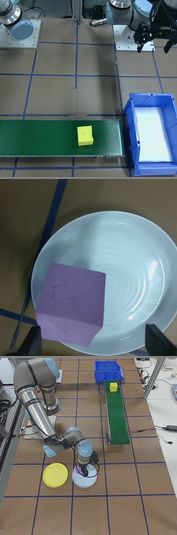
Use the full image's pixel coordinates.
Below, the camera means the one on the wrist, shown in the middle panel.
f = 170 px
The pale plate located at (137,271) from pixel (149,325), distance?
Answer: roughly 10.3 centimetres
How far from the camera would you say pixel (174,341) is?
Answer: roughly 27.3 centimetres
How far into the scene is the pale plate located at (137,271), counting from the camera?
Answer: roughly 23.4 centimetres
